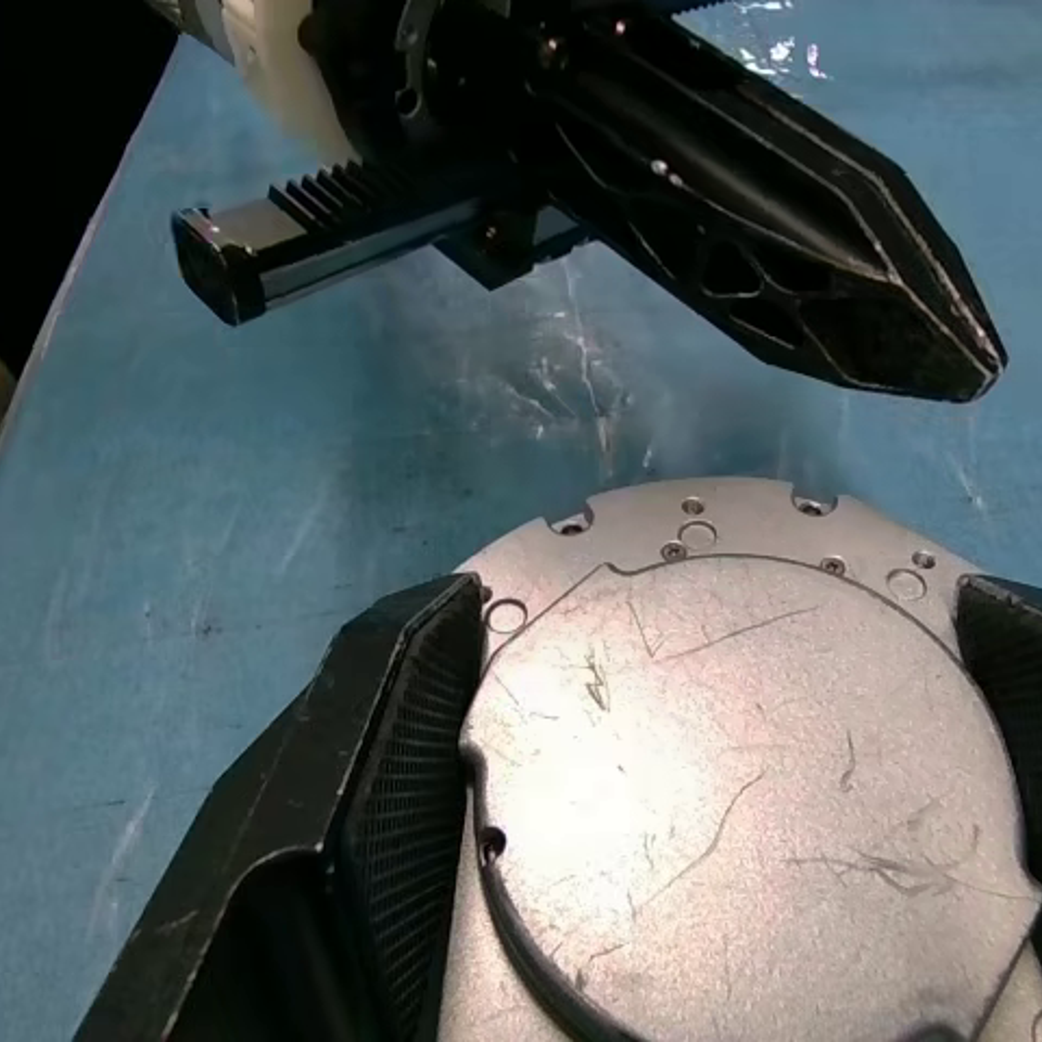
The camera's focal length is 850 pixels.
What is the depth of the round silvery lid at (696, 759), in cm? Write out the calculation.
True span ≈ 5.2 cm
Edges: (472, 759), (1006, 759)
Apparent span = 1006 − 472 = 534 px
Distance = focal length × true span ÷ apparent span = 850 × 5.2 ÷ 534 = 8.3 cm
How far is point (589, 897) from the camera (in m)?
0.073
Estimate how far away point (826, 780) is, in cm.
8.1
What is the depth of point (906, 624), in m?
0.095
